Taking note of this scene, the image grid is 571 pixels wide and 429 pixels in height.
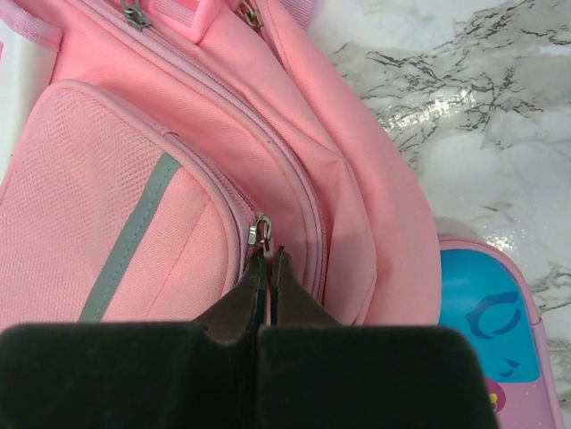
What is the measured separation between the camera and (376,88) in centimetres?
20.5

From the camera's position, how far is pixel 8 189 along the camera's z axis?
0.578ft

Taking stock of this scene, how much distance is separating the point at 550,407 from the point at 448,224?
0.344 feet

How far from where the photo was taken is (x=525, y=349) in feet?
0.559

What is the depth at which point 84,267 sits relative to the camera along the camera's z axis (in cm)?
17.0

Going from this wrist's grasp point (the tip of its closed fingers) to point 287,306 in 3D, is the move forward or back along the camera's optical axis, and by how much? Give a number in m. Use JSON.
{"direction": "back", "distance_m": 0.059}

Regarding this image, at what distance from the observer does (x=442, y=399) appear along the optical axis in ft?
0.098

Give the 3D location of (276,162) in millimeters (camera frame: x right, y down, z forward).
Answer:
(-5, -23, 152)

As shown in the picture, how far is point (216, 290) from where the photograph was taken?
0.141m

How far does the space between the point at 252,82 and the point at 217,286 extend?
3.60 inches

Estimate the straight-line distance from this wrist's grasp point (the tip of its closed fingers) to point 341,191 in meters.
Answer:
0.042

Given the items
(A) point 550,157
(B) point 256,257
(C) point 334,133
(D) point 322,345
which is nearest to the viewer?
(D) point 322,345

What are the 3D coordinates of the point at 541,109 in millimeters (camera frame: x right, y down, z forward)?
(138, -58, 188)

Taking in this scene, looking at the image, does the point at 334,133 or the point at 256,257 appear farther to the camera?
the point at 334,133

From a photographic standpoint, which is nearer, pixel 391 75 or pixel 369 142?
pixel 369 142

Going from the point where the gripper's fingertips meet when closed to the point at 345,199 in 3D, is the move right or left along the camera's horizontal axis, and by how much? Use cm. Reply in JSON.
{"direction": "right", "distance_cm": 3.1}

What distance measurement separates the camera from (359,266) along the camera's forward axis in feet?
0.502

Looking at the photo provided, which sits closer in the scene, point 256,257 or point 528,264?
point 256,257

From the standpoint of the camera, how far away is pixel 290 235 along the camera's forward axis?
15.4 cm

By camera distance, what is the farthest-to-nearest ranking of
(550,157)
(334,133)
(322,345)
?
(550,157)
(334,133)
(322,345)

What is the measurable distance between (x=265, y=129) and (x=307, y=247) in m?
0.054

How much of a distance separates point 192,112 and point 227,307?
0.334 ft

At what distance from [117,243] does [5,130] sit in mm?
98

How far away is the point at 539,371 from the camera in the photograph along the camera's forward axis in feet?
0.570

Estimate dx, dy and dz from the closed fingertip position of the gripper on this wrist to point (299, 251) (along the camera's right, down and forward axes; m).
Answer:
(0.011, -0.004, 0.005)

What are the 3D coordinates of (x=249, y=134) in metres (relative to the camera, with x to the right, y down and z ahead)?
(-0.017, -0.036, 0.153)

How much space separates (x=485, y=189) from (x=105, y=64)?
21.4cm
